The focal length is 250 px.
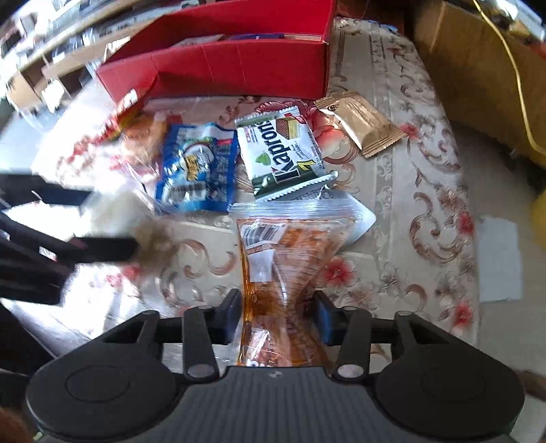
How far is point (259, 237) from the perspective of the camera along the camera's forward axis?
132mm

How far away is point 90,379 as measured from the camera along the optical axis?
0.04 metres

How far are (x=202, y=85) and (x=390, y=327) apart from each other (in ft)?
0.91

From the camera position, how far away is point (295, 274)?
120 mm

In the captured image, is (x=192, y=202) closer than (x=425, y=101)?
Yes

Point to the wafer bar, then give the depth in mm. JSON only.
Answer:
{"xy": [283, 150], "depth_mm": 192}

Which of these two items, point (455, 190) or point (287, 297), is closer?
point (287, 297)

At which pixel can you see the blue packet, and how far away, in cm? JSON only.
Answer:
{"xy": [198, 167], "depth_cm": 19.5}

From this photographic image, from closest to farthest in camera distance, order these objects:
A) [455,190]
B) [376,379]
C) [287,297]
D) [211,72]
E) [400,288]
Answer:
[376,379] → [287,297] → [400,288] → [455,190] → [211,72]

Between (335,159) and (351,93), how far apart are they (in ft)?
0.29

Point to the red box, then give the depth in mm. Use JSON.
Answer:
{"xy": [221, 64], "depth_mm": 205}

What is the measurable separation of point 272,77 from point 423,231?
196mm

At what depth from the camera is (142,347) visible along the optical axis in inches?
2.41

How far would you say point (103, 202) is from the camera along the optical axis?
151mm

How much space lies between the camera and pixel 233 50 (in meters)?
0.19

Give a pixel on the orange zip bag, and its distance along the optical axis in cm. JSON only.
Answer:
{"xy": [283, 259], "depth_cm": 12.4}

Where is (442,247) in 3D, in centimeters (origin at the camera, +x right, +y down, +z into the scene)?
(13.6, 0.8, 17.4)

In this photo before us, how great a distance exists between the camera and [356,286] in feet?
0.56

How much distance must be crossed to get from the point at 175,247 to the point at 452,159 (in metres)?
0.27

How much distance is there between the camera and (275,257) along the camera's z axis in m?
0.12

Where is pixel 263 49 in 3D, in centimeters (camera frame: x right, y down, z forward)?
(-1.0, -16.7, 18.2)
